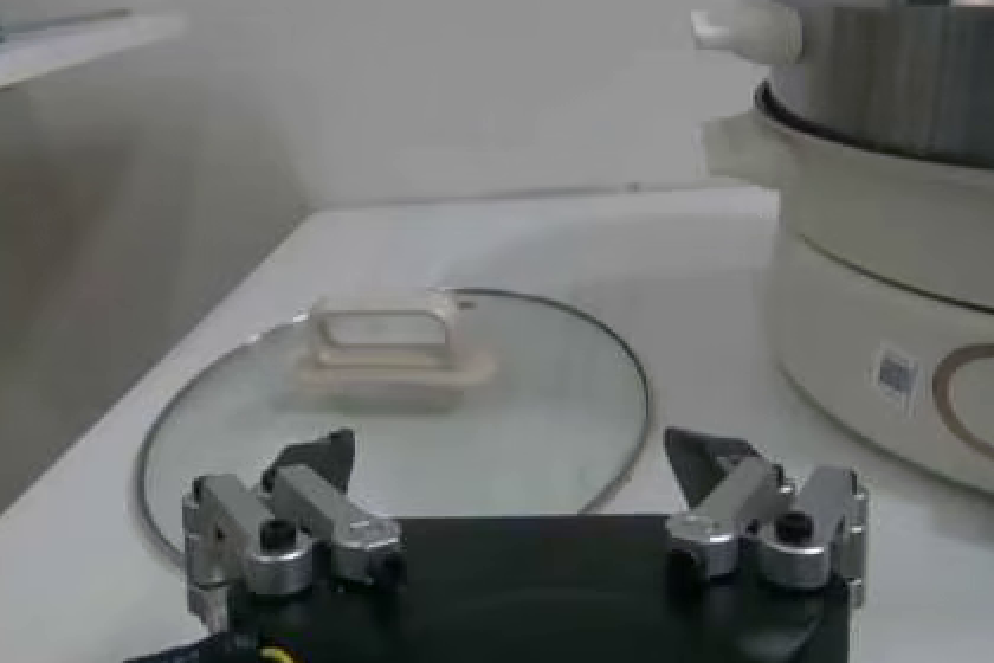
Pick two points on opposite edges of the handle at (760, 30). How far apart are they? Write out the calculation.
Physical size ~ 4.8 cm
Opposite edges: (692, 30), (801, 30)
Size in pixels = 801 - 692 = 109 px
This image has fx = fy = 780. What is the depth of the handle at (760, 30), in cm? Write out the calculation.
Depth = focal length * physical size / size in pixels = 780 * 4.8 / 109 = 34.3 cm
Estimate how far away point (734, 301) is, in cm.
52.1
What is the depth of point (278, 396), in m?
0.47
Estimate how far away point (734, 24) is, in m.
0.36
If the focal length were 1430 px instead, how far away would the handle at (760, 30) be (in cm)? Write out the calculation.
Depth = focal length * physical size / size in pixels = 1430 * 4.8 / 109 = 63.0 cm
